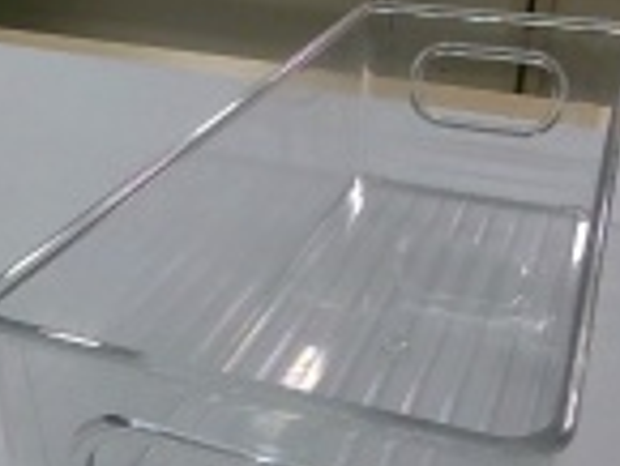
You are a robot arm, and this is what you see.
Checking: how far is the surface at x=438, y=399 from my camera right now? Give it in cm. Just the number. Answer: 26.3
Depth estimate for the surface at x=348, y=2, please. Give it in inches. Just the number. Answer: 62.7
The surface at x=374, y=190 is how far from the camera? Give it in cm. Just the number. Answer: 38.0
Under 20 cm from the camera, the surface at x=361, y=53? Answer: No
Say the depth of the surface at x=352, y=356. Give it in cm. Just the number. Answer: 27.9
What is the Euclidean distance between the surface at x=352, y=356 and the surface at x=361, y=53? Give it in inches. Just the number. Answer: 5.3
